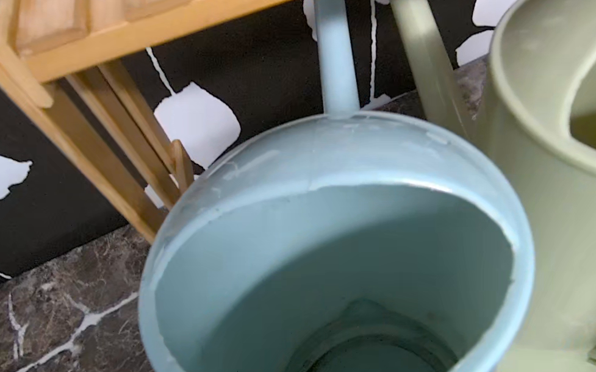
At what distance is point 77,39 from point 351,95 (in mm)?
81

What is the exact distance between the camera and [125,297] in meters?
0.399

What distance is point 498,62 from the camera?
14.3 cm

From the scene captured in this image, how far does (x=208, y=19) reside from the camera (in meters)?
0.128

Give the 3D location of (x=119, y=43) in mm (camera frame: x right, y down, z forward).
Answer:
(-50, -37, 128)

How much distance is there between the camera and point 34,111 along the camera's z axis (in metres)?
0.135

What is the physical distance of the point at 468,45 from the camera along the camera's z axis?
0.488 meters

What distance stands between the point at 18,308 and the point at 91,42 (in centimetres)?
39.1

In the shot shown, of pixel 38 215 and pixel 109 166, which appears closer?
pixel 109 166

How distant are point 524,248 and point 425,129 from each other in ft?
0.141

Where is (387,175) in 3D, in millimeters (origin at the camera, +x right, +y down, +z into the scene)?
(24, -2, 109)

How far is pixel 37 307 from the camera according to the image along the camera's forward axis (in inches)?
16.18

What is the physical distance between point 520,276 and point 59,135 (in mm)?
144

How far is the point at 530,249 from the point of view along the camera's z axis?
0.097m

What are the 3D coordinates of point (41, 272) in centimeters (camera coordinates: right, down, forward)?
(-25.9, 8.6, 43.4)

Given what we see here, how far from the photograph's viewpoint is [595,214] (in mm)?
120

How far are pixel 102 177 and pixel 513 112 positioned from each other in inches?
5.78

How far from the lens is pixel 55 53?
0.415 feet

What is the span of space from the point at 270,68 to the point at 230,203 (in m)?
0.319
